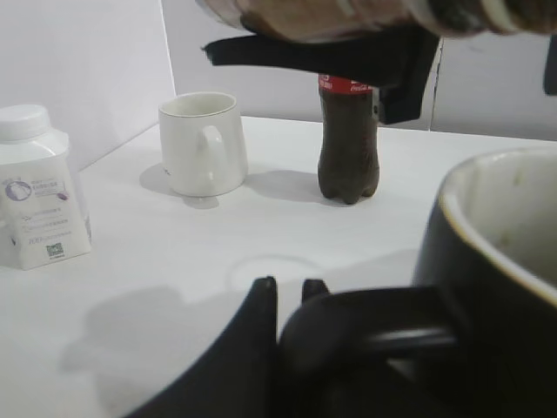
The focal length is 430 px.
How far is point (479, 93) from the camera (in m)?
0.568
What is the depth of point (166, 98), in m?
0.672
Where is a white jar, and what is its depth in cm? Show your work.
Position in the image: (35, 196)
Endpoints: (45, 108), (45, 265)
Span in pixels = 265 - 108 = 157 px
Actual span ≈ 12.6 cm
Depth = focal length × actual span / span in pixels = 430 × 12.6 / 157 = 34.5 cm
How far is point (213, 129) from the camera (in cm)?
41.0
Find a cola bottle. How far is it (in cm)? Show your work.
Position in the image: (348, 140)
Endpoints: (322, 139), (376, 139)
Span in pixels = 376 - 322 = 54 px
Actual span ≈ 5.0 cm
Depth = focal length × actual span / span in pixels = 430 × 5.0 / 54 = 39.8 cm
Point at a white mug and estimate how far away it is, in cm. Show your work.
Position in the image: (202, 144)
Endpoints: (161, 148), (244, 140)
Span in pixels = √((244 - 161)² + (148 - 140)²) = 83 px
Actual span ≈ 8.6 cm
Depth = focal length × actual span / span in pixels = 430 × 8.6 / 83 = 44.6 cm
